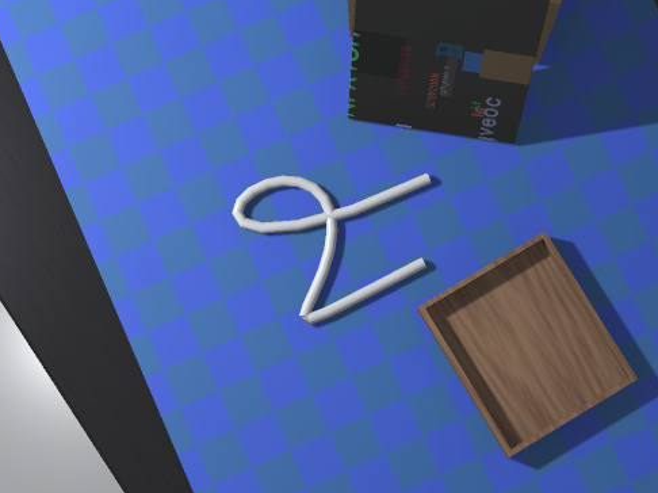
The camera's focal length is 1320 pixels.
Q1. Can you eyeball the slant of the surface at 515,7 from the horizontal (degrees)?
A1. 67

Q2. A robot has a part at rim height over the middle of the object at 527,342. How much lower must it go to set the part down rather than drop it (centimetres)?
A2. 0.9

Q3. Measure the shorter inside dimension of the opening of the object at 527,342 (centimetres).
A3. 6.8

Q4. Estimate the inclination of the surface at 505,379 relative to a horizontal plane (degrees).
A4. 0

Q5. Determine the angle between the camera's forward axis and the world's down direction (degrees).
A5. 10

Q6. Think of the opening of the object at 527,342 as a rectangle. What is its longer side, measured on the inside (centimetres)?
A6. 8.0

